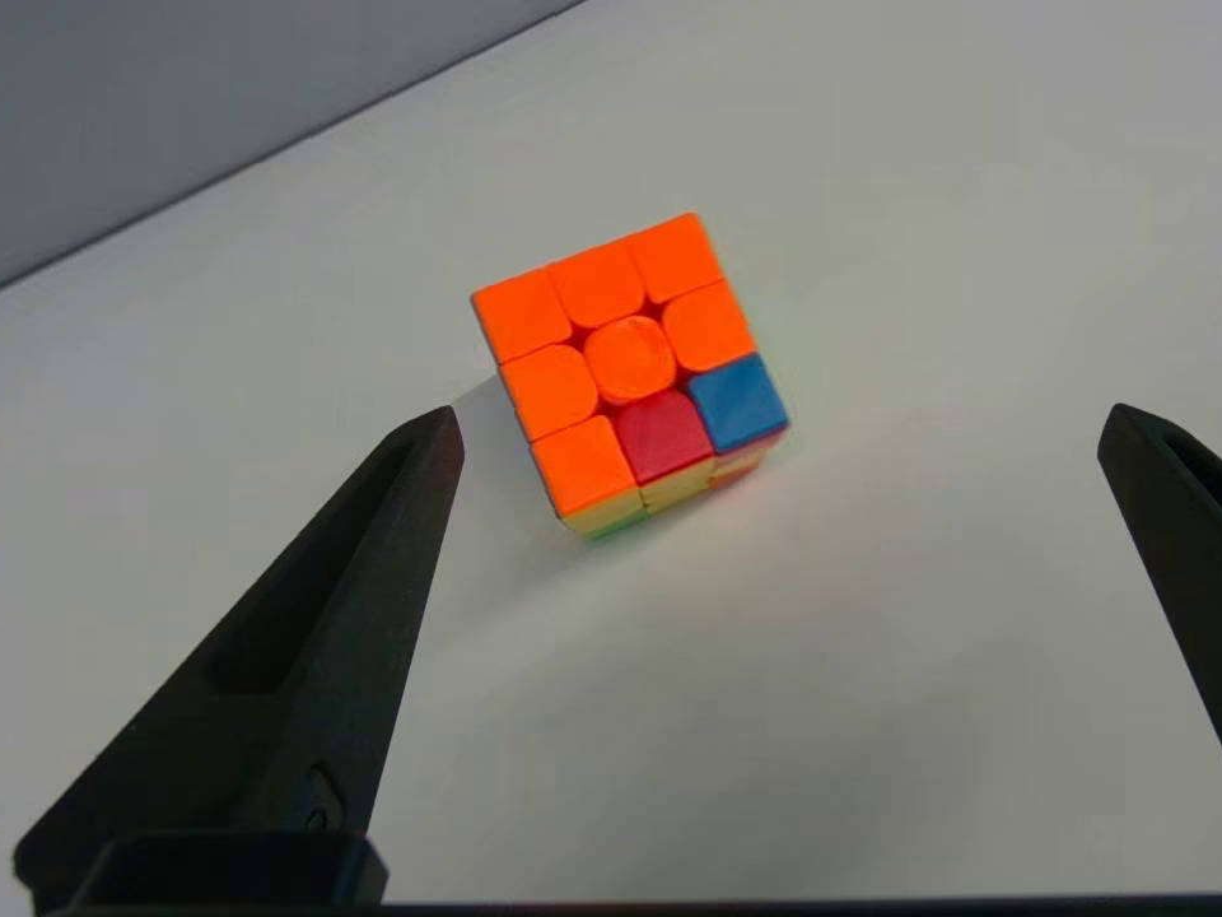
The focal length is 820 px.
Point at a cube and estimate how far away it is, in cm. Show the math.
Location: (619, 335)
Endpoints: (521, 421), (749, 329)
Span in the image = sqrt((749 - 521)^2 + (421 - 329)^2) = 246 px
Physical span: about 5.5 cm
Distance from the camera = focal length * physical span / span in the image = 820 * 5.5 / 246 = 18.3 cm
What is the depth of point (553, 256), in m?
0.252
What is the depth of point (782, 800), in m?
0.228
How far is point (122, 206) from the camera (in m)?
0.237
